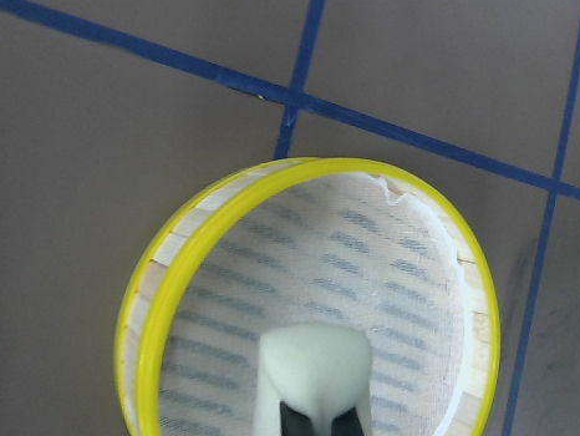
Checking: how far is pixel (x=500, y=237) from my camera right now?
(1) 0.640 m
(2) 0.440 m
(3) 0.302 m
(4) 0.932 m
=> 2
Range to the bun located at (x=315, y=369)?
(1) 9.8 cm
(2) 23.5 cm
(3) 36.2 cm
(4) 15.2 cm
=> 4
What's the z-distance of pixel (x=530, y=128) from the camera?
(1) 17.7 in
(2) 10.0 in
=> 1
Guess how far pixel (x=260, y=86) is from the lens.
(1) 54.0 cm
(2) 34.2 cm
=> 2
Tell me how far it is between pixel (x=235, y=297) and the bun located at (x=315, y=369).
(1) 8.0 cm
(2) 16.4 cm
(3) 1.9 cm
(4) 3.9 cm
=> 2
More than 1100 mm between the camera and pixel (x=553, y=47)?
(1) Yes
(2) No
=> 2
